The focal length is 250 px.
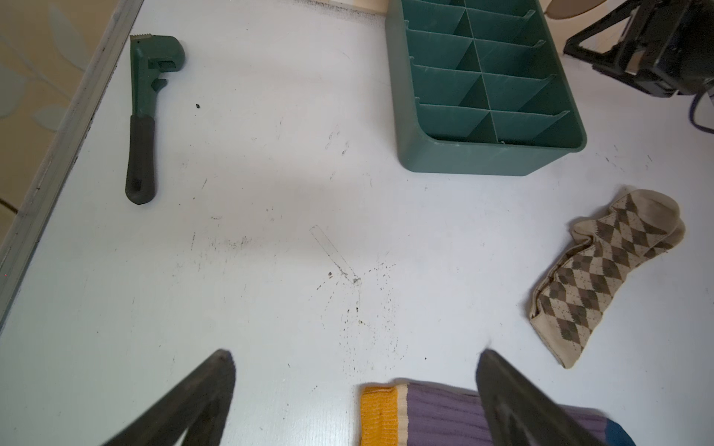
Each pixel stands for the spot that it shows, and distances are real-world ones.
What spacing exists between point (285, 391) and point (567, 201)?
1.544ft

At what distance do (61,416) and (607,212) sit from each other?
0.716 meters

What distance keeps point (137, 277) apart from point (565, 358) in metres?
0.510

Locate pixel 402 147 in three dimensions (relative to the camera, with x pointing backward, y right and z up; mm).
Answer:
(-343, 63, 97)

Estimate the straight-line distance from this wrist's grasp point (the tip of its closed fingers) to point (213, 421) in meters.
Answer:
0.049

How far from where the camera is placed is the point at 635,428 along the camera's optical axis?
30.6 centimetres

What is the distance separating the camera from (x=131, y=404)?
0.773 ft

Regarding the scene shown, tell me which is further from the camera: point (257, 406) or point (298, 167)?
point (298, 167)

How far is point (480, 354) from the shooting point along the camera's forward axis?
30.2cm

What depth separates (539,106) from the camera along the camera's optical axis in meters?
0.380

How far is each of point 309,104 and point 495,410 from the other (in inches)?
14.87

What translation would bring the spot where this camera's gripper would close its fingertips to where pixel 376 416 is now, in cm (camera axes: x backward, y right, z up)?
(-15.9, 2.1, -13.3)

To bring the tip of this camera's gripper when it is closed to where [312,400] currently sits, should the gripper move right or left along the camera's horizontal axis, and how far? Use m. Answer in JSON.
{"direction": "left", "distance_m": 0.045}

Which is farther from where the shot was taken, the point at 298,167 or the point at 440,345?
the point at 298,167

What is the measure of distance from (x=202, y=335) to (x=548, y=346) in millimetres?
411

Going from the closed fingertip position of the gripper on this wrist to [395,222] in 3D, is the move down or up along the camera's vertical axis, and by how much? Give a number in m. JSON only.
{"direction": "up", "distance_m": 0.052}

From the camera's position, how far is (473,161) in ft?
1.102

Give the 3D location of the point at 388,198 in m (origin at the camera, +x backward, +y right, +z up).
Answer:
(-0.342, 0.044, 0.032)

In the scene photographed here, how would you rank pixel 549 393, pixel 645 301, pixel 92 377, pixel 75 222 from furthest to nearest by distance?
pixel 645 301 > pixel 549 393 > pixel 75 222 > pixel 92 377

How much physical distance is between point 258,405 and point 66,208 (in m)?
0.291

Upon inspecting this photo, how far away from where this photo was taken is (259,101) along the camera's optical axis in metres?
0.354

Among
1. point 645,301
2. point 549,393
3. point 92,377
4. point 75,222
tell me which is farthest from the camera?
point 645,301

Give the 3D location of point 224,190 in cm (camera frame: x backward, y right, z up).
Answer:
(-30.9, -16.4, 3.7)

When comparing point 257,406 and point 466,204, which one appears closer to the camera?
point 257,406

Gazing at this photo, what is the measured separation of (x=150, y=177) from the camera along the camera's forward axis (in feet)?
0.951

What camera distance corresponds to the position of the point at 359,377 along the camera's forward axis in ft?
0.896

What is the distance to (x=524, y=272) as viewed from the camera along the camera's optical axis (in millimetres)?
343
